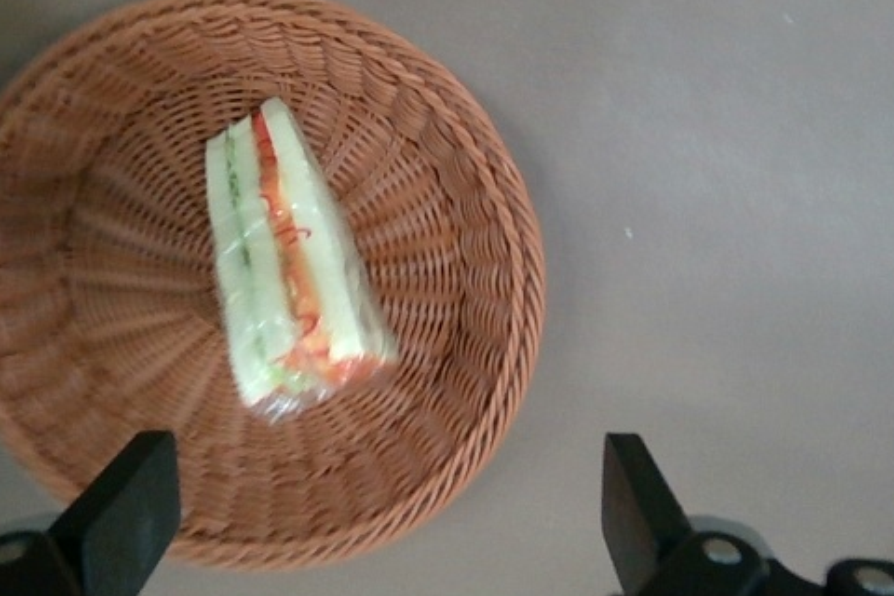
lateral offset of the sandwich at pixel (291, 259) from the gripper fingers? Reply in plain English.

The sideways correction needed to align the end effector with the sandwich at pixel (291, 259) is 5.3 cm left.

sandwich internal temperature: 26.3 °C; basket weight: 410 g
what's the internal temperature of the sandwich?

26.3 °C

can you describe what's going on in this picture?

a round brown woven basket sits on a plain grey surface, with a plastic-wrapped sandwich lying inside it. two black gripper fingers poke in at the bottom of the view, spread apart. the right side of the surface is mostly bare.

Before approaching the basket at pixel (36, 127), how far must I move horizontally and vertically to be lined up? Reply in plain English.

For a straight-on approach to the basket at pixel (36, 127), shift the end effector 18.7 cm left and 6.1 cm up.

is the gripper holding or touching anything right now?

no, it's open and empty

